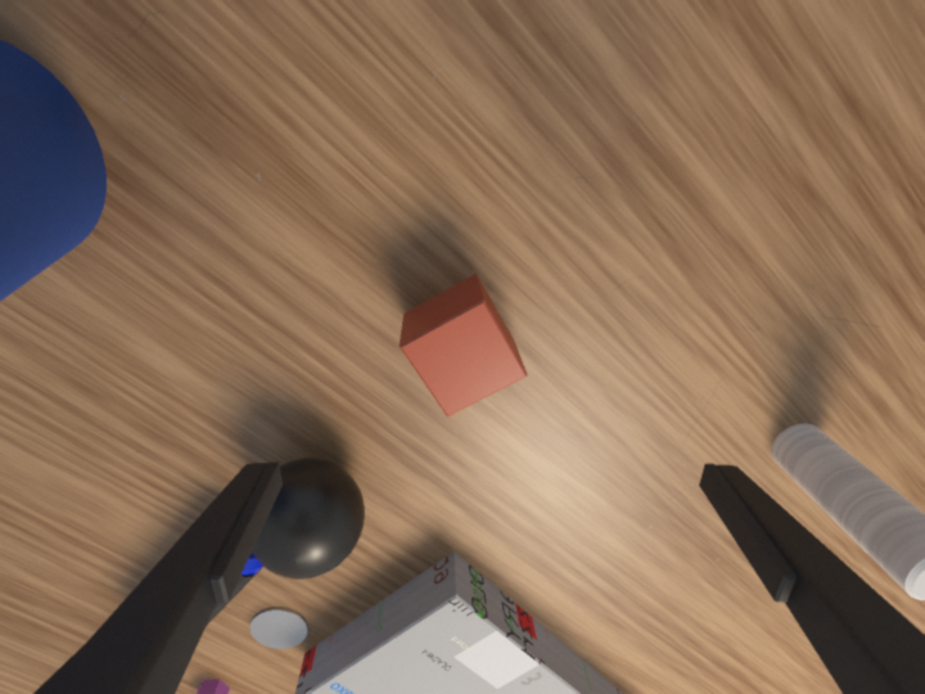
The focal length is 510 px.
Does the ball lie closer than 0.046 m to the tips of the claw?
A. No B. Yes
A.
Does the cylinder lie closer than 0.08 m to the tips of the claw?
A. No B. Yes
A.
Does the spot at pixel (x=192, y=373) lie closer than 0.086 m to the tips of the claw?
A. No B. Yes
A.
